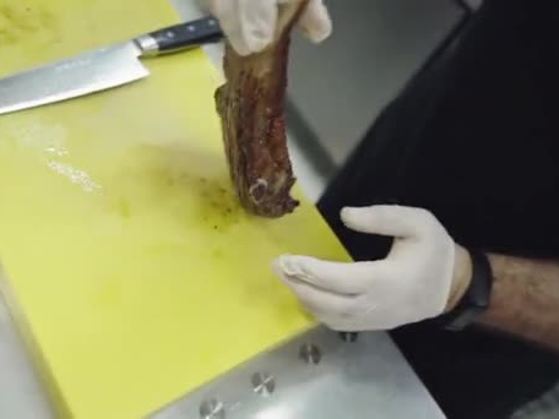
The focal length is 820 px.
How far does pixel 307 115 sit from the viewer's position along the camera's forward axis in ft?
3.99

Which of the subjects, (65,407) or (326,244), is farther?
(326,244)

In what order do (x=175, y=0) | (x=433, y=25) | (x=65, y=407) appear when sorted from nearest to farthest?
(x=65, y=407)
(x=433, y=25)
(x=175, y=0)

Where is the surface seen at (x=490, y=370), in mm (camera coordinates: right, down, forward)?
(248, 189, 965)

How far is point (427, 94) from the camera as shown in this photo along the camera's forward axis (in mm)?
961

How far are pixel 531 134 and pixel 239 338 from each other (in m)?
0.36

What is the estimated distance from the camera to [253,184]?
802 millimetres

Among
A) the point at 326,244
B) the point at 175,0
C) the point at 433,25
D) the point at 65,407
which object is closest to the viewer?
the point at 65,407

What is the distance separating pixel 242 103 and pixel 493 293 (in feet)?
0.99

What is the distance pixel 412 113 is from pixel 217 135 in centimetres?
25

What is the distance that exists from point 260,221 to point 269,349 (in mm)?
139

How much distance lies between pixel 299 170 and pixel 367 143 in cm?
11

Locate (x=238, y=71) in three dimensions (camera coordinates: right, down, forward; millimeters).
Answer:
(-38, -127, 750)

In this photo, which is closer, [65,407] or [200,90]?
[65,407]

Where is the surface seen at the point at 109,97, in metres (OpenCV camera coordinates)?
(-0.19, -0.12, 0.90)

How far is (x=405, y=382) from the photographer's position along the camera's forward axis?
32.3 inches

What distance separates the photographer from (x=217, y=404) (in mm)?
766

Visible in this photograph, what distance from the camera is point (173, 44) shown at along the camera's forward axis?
938mm

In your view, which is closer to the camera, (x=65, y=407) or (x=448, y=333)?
(x=65, y=407)

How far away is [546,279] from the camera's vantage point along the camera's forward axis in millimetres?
801

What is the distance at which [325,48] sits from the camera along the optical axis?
116 cm

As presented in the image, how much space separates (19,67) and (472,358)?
610mm

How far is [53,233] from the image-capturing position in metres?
0.79
